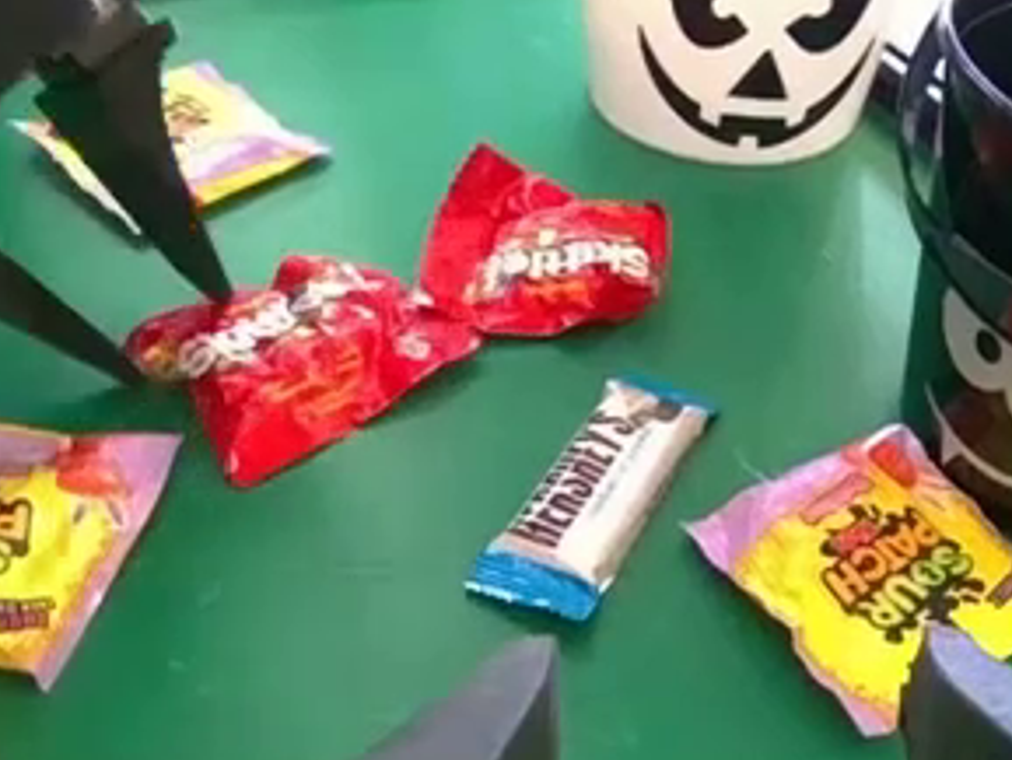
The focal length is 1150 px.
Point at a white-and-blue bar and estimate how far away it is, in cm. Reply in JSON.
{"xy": [586, 502], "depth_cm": 30.1}
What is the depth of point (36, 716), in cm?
25.2
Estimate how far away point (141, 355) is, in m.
0.325
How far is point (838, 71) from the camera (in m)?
0.416
